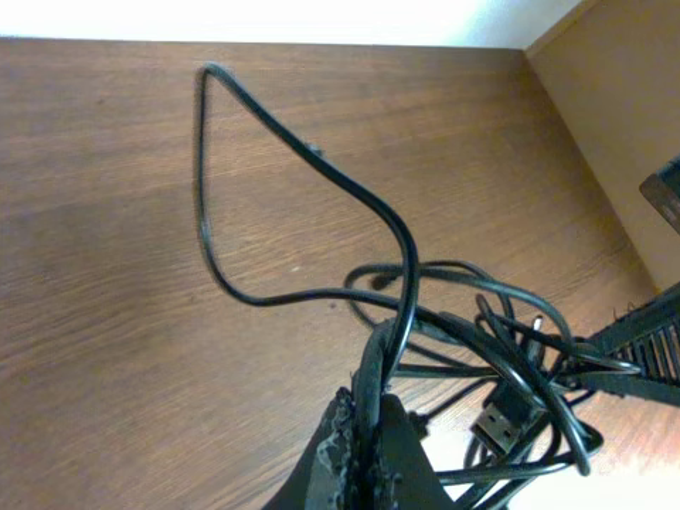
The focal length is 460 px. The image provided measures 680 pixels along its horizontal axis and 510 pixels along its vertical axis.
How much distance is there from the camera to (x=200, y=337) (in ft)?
1.186

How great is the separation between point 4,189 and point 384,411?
0.356m

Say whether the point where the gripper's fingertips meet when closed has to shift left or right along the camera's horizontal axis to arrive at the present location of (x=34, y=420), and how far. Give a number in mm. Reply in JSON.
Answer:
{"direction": "left", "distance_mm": 193}

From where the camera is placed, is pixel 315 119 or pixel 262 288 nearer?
pixel 262 288

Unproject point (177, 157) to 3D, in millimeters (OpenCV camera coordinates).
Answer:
(-140, -84, 409)

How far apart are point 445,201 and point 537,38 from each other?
1.641 feet

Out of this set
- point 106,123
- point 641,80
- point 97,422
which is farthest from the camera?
point 641,80

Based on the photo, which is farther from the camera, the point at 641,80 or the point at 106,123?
the point at 641,80

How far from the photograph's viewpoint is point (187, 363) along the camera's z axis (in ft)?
1.149

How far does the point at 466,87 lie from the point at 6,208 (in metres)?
0.608

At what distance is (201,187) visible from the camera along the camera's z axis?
1.345 ft

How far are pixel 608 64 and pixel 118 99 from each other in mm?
779

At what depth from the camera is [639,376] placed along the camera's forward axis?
0.215 m

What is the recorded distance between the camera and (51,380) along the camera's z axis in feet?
1.004

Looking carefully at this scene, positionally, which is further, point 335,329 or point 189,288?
point 335,329

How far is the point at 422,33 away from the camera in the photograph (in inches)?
25.51

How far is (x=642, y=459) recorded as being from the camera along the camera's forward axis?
58.2 cm

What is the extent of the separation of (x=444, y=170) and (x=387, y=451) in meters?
0.557

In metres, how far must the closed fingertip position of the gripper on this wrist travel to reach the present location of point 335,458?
0.030

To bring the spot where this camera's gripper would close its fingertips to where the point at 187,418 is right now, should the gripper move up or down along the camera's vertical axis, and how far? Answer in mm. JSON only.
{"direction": "down", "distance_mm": 83}

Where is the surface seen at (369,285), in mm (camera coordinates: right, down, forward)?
(30, 31, 462)

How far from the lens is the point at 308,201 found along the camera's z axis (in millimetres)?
462

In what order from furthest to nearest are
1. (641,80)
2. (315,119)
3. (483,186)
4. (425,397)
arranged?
1. (641,80)
2. (483,186)
3. (315,119)
4. (425,397)

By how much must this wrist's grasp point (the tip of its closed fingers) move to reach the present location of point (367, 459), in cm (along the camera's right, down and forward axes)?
(-0.2, -0.1, -2.2)

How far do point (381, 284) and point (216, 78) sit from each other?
0.261 m

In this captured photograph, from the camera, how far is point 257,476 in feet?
1.127

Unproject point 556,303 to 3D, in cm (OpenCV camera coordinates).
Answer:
(29.7, 6.7, 61.0)
